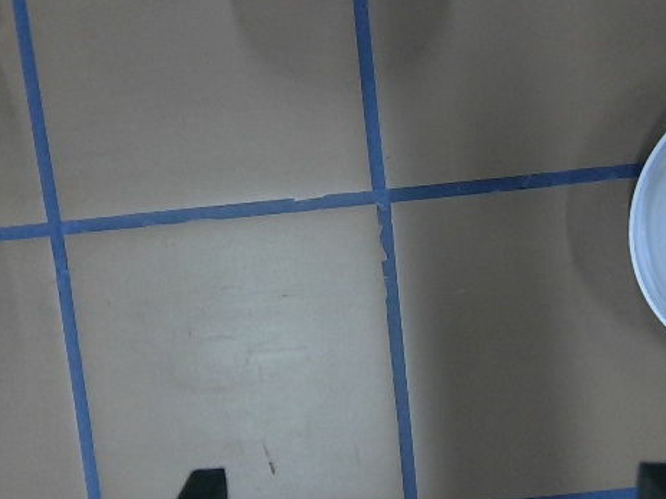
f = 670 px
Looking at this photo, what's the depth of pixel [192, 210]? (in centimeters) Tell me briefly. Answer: I'd say 49.0 cm.
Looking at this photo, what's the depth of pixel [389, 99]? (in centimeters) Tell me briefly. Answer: I'd say 46.7 cm.
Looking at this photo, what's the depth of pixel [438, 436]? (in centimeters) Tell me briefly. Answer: I'd say 49.5 cm.
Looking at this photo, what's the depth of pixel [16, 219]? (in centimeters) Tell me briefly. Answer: I'd say 50.2 cm.
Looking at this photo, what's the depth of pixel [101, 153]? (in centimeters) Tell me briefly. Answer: I'd say 49.0 cm.
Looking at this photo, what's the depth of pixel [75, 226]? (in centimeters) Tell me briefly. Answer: I'd say 49.9 cm.
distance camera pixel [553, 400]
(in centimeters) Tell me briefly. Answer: Approximately 48.4 cm.
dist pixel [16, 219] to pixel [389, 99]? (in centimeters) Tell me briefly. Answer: My estimate is 28.5 cm.
